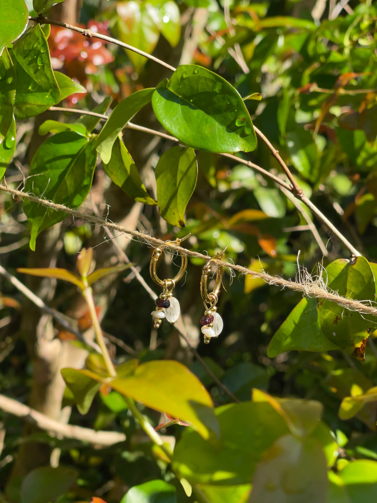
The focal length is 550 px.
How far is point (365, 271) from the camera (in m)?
0.191
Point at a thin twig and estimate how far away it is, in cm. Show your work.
Position in the image: (258, 169)
Edges: (54, 106), (359, 252)
Size in pixels = sqrt((359 - 54)^2 + (252 - 106)^2) = 338 px
Actual size: about 12.3 cm
Distance from the camera = focal length * actual size / size in pixels = 550 * 12.3 / 338 = 20.0 cm
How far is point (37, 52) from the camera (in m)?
0.183
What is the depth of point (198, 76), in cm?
18.5
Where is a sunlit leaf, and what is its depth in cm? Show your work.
Position in the image: (59, 178)
Edges: (30, 248), (80, 135)
Size in pixels = sqrt((80 - 30)^2 + (248 - 135)^2) = 124 px
Actual size: about 4.7 cm
Distance from the camera = focal length * actual size / size in pixels = 550 * 4.7 / 124 = 20.8 cm
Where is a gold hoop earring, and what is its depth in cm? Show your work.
Position in the image: (211, 300)
Edges: (208, 343), (214, 255)
Size in pixels = sqrt((214 - 208)^2 + (343 - 255)^2) = 88 px
Actual size: about 3.3 cm
Distance from the camera = focal length * actual size / size in pixels = 550 * 3.3 / 88 = 20.6 cm
